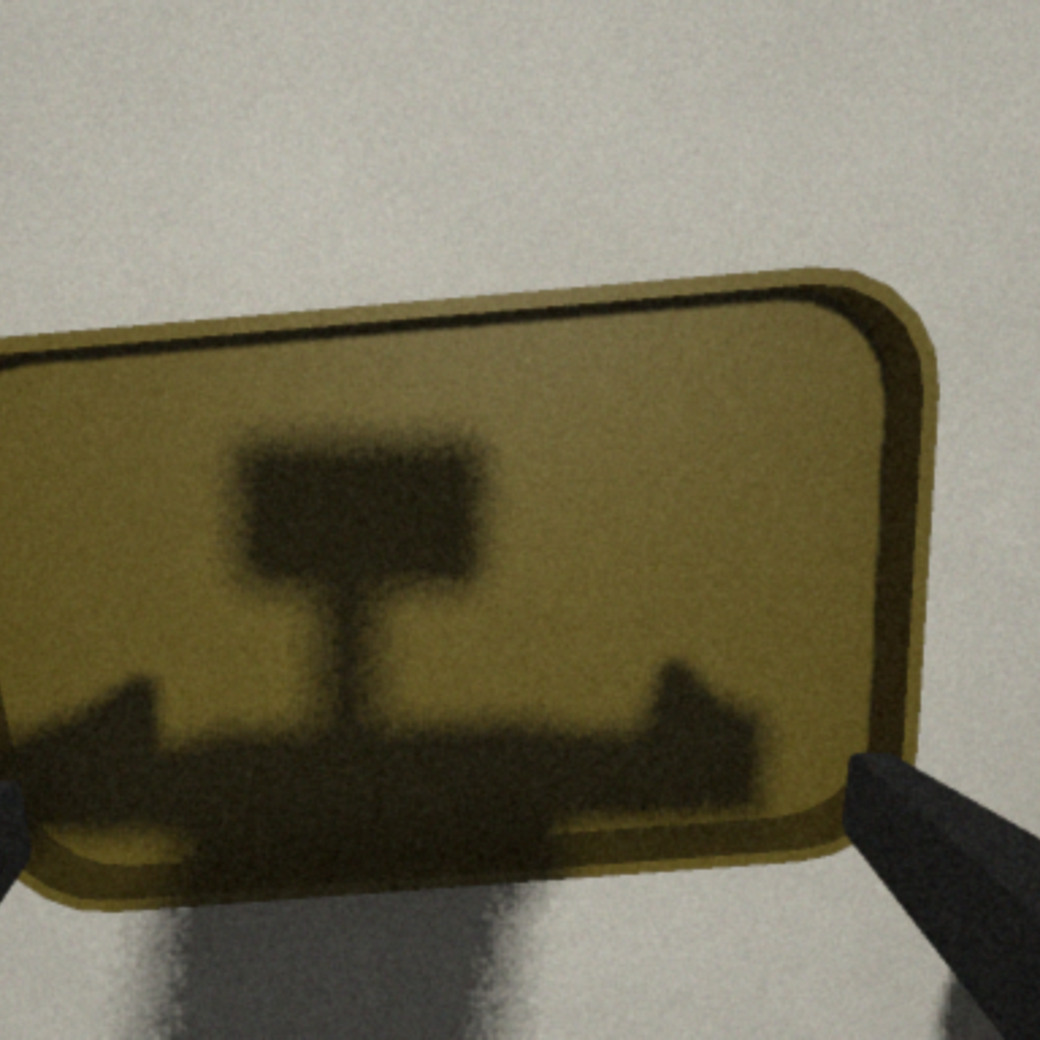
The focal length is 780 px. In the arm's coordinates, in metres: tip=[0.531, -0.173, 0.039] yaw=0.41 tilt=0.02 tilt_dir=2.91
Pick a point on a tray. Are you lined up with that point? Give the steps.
Tray: pixel (431, 583)
Going straight down, the gripper lands at: (436, 622)
Error right in the picture ≈ -0.001 m
Error up in the picture ≈ 0.008 m
Picture right, in the arm's axes = (cos(yaw), sin(yaw)) = (cos(0.41), sin(0.41)) = (0.917, 0.399)
Picture up, in the arm's axes = (-sin(yaw), cos(yaw)) = (-0.399, 0.917)
Move = error right × picture right + error up × picture up = -0.001 × (0.917, 0.399) + 0.008 × (-0.399, 0.917) = (-0.004, 0.007) m
Target = tip + move = (0.531, -0.173) + (-0.004, 0.007) = (0.527, -0.166) m
Distance to move = √((-0.004)² + 0.007²) = 0.008 m
Lined up (within 0.02 m)? 0.008 < 0.02, so yes
